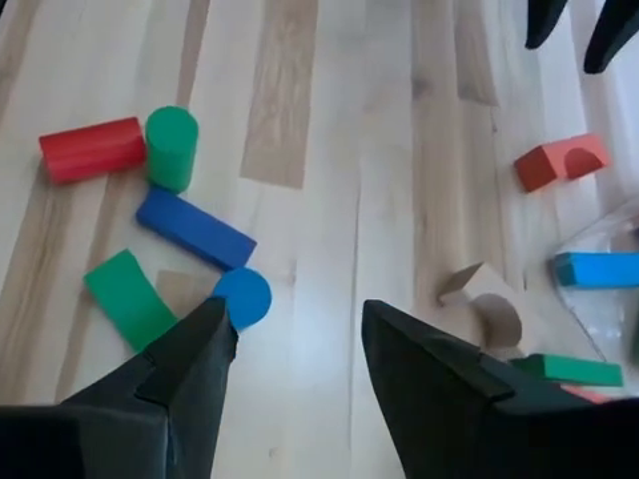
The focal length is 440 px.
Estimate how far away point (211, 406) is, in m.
0.085
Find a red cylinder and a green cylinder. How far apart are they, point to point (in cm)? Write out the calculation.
Red cylinder: at (93, 151), depth ≈ 26.1 cm
Green cylinder: at (169, 125), depth ≈ 24.1 cm
Gap across the image ≈ 5.1 cm
Depth gap = 26.1 - 24.1 = 2.0 cm
Distance = sqrt(gap across the image^2 + depth gap^2) = sqrt(5.1^2 + 2.0^2) = 5.5 cm
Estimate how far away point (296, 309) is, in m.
0.285
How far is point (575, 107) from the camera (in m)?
0.397
